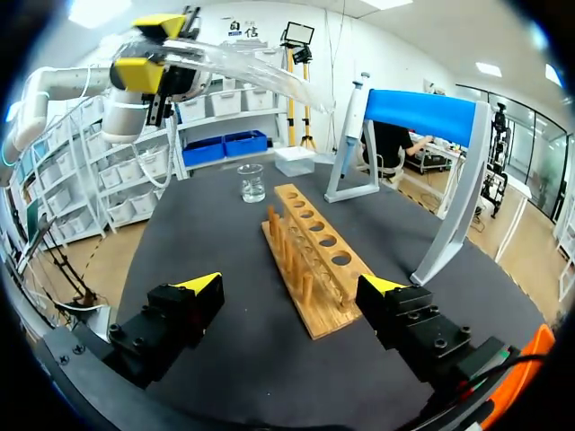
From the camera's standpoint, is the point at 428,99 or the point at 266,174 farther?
the point at 266,174

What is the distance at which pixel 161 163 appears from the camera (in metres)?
1.451

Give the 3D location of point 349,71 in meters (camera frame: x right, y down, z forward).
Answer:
(0.868, -2.047, 2.159)

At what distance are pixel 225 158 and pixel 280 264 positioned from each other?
5.477 ft

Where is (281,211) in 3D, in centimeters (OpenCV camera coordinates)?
(-2.2, 0.4, 43.0)

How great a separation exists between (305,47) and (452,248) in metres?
2.062

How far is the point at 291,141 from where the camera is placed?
71.05 inches

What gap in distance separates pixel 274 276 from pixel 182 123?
5.961ft

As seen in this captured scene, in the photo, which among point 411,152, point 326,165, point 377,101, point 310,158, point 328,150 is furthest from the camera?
point 328,150

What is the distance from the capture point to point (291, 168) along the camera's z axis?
1.954 ft

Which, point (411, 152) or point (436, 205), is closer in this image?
point (411, 152)

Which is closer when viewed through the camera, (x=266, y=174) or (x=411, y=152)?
(x=266, y=174)

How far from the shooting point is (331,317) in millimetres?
195

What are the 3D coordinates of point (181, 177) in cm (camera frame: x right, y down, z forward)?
(-111.1, -32.6, 166.4)

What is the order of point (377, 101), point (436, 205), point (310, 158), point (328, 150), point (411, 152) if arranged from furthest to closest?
point (328, 150)
point (436, 205)
point (411, 152)
point (310, 158)
point (377, 101)

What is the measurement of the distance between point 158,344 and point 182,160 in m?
1.919

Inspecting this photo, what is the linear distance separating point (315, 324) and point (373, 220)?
264 millimetres

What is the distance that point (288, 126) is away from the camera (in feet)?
5.707

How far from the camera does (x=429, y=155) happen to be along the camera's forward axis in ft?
8.286

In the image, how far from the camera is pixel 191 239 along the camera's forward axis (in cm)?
35.5

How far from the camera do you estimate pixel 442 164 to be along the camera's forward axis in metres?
2.726

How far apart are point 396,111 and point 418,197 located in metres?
2.235

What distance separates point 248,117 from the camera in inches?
82.33
